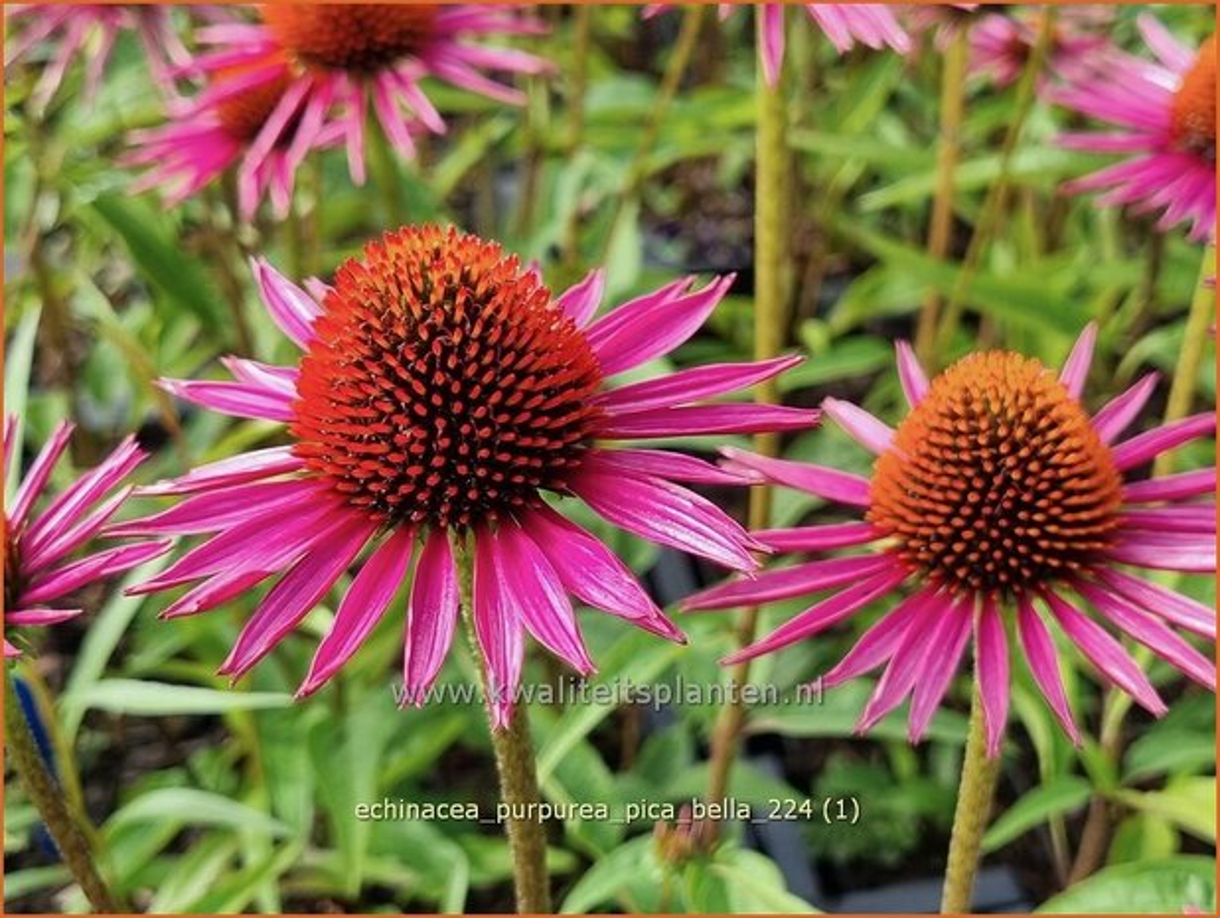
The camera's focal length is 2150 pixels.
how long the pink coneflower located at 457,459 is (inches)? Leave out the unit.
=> 3.5
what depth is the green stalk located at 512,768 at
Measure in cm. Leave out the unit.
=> 27.6
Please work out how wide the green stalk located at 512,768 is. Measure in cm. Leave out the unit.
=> 0.5
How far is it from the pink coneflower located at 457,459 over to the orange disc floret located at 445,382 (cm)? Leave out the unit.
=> 1.0
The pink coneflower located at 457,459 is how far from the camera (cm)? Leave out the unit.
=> 27.4
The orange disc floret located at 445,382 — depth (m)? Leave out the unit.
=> 0.275
